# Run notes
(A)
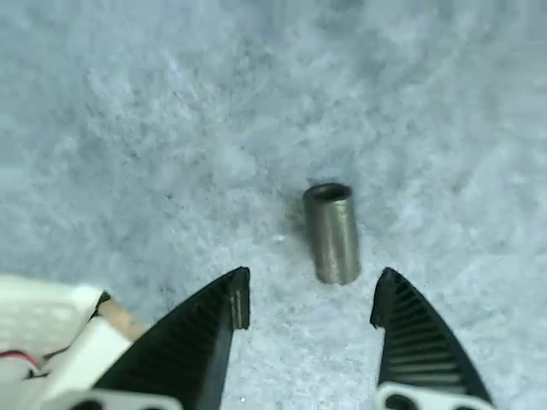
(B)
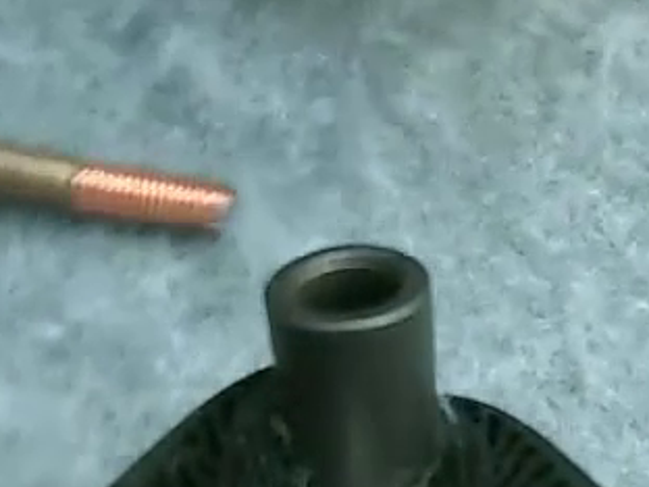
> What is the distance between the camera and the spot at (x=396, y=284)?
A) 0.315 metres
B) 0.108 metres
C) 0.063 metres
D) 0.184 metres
B) 0.108 metres
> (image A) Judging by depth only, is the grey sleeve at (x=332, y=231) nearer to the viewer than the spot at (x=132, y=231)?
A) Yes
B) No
A) Yes
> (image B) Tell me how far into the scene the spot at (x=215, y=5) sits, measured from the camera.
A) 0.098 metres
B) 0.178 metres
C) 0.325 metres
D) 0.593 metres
B) 0.178 metres
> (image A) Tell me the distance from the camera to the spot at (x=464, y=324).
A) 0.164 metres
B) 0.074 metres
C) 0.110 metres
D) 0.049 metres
A) 0.164 metres
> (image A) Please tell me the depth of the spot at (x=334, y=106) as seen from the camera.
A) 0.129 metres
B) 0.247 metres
A) 0.129 metres
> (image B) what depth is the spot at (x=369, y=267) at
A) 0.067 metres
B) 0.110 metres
B) 0.110 metres
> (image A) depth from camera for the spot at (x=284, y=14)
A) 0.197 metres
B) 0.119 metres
B) 0.119 metres
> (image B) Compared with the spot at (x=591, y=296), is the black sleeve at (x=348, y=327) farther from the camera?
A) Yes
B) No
B) No
